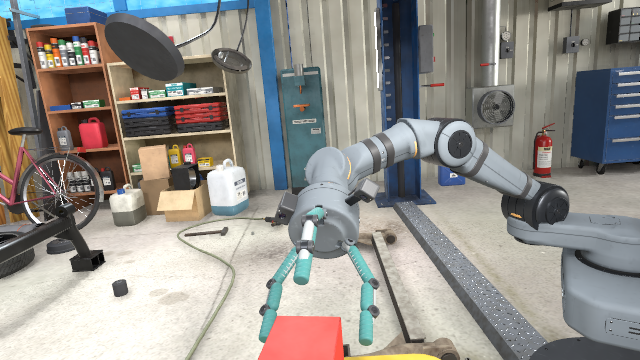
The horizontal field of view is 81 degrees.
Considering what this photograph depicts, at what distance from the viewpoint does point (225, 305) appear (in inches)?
70.46

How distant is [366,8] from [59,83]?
10.156 ft

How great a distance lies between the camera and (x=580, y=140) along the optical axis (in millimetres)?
3691

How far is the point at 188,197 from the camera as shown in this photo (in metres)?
3.046

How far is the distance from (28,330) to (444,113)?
3625 millimetres

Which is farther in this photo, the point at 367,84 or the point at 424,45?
the point at 367,84

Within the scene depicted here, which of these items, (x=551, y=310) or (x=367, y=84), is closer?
(x=551, y=310)

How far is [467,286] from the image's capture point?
1706 mm

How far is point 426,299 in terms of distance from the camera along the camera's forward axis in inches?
66.99

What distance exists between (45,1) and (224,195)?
108.12 inches

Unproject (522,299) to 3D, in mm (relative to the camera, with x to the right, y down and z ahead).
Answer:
(893, 527, 1641)

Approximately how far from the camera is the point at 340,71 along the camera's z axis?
12.269 ft

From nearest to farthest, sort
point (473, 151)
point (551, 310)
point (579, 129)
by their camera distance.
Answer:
point (473, 151) < point (551, 310) < point (579, 129)

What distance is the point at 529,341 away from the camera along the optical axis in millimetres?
1318

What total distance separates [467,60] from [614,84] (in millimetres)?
1249

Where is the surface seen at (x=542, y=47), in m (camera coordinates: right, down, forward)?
(2.182, -1.299, 3.647)

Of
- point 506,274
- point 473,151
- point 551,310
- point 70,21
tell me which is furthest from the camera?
point 70,21

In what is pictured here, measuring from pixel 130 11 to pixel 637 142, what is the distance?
491.1cm

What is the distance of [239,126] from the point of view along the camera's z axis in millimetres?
3764

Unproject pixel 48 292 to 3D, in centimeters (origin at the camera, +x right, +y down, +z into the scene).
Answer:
(-151.1, 62.6, 207.0)

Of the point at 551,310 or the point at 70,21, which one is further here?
the point at 70,21

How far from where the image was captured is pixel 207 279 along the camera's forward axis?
207.0 cm

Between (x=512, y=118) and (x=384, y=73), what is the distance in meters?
1.546
